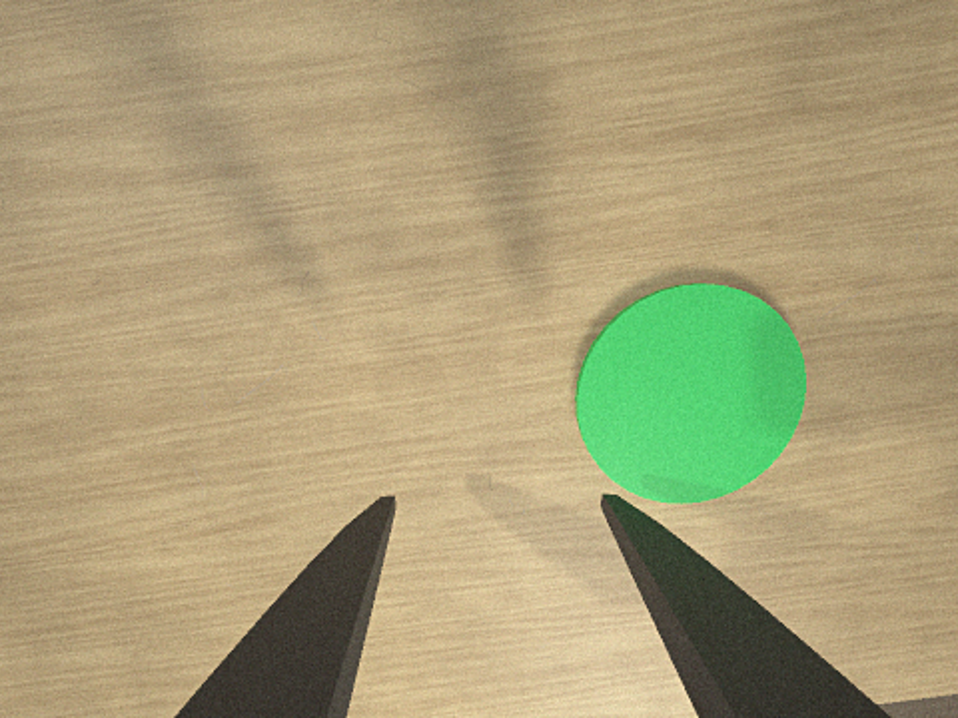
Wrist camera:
In the pointing direction, the distance still to close between the jaws and the coaster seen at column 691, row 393 is 36 mm.
To point right at the coaster, the image-frame shift for the gripper is up.
In the tool frame, point column 44, row 705 is offset from the fingertips by 194 mm to the left, 118 mm down and 38 mm forward.
